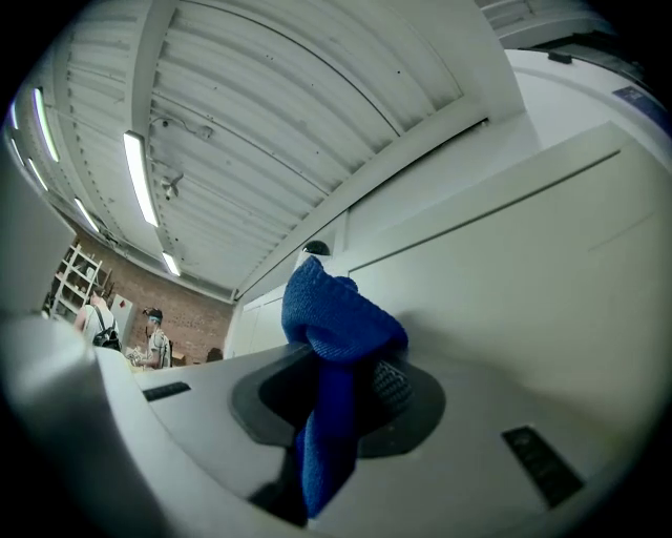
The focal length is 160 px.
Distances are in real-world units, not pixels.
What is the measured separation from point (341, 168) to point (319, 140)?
0.874 ft

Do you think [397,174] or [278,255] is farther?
[278,255]

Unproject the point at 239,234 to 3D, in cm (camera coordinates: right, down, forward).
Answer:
(-134.2, -40.0, 194.2)

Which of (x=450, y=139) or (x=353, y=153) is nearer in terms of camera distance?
(x=450, y=139)

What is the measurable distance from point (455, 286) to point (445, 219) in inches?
2.06

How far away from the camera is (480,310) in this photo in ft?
0.219

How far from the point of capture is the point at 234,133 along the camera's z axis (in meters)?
0.849

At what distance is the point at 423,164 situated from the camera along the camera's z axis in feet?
2.549

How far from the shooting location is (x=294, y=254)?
1.754 meters

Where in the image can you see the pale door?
(526, 285)

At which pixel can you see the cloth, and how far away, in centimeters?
[338,337], 8.0 centimeters

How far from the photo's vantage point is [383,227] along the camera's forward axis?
84.4 cm

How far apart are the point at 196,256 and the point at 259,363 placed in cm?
385.6

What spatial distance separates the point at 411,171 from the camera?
0.837 metres

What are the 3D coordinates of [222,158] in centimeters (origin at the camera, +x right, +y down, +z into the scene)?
(-98.0, -89.3, 100.9)

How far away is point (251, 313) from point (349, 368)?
1.488 feet

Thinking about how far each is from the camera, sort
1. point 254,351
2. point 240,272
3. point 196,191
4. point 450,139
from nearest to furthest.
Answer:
point 254,351 < point 450,139 < point 196,191 < point 240,272

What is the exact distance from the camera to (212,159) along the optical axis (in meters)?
1.001

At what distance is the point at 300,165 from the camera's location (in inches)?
43.59
